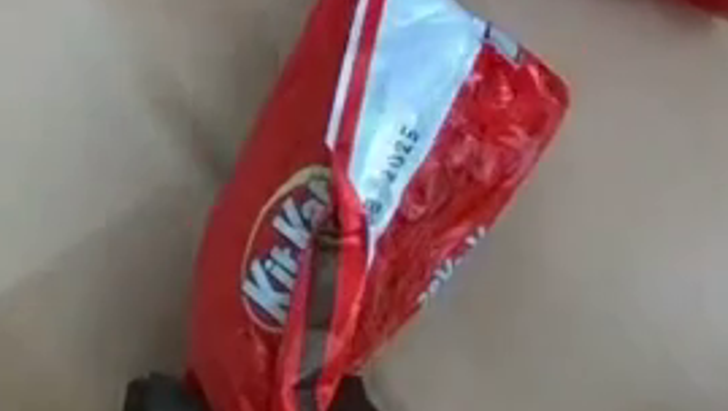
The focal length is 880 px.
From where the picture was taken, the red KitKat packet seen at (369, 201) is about 3.9 inches away.
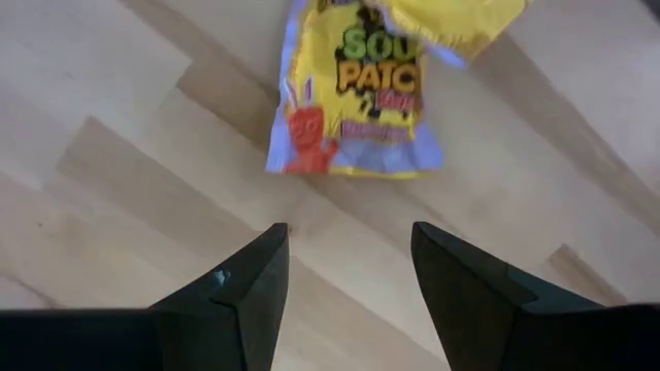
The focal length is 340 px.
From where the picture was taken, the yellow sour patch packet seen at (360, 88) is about 4.8 inches away.
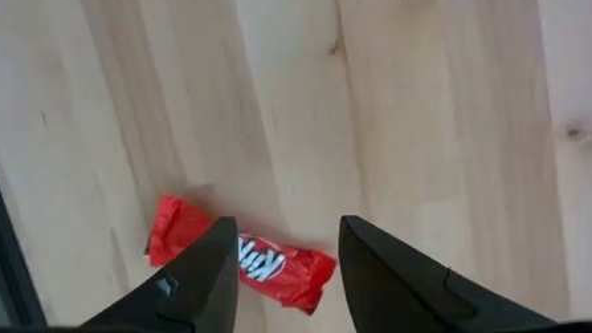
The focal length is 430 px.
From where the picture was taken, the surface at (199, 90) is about 8.0 inches away.
